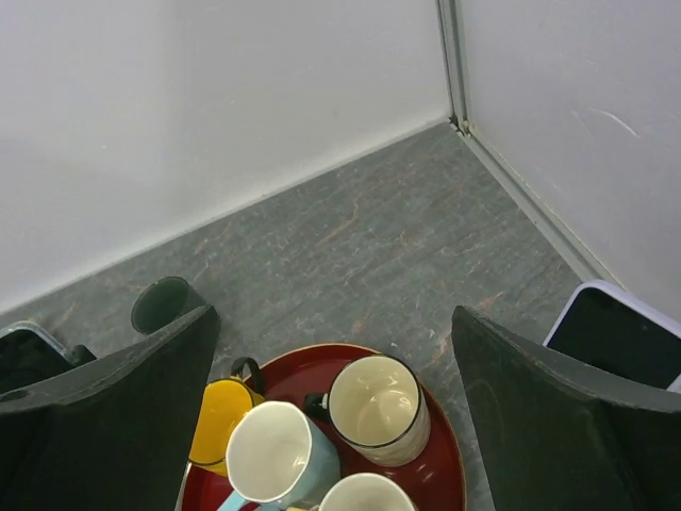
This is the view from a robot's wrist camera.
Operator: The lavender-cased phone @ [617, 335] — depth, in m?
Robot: 0.263 m
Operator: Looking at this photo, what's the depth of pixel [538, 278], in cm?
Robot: 50.2 cm
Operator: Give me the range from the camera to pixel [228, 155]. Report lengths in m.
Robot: 0.737 m
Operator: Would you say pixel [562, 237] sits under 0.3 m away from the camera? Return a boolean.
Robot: False
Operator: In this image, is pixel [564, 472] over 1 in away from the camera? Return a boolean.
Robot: True
